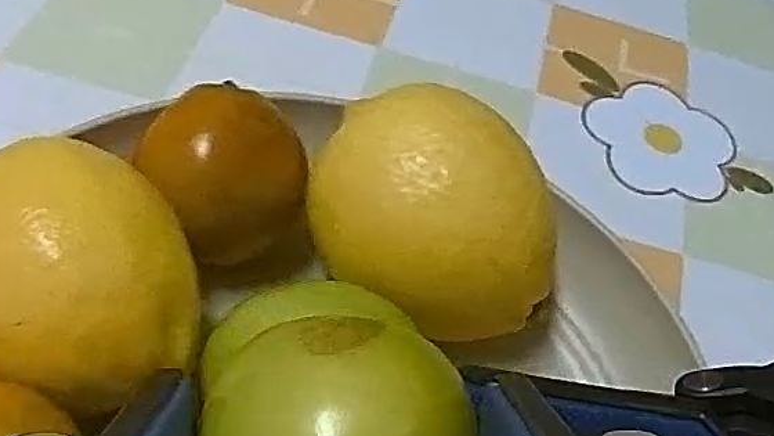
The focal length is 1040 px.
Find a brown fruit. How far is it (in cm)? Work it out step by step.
Pixel: (224, 155)
Edges: (181, 97), (276, 242)
Apparent size = √((276 − 181)² + (242 − 97)²) = 173 px
Actual size ≈ 4.1 cm
Depth = focal length × actual size / apparent size = 1040 × 4.1 / 173 = 24.6 cm
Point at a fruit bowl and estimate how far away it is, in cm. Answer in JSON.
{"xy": [601, 330], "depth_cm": 25.6}
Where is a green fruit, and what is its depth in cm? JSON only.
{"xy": [340, 424], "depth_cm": 14.7}
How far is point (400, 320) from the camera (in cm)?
16.9
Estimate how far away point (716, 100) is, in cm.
35.8
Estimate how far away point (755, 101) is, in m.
0.362
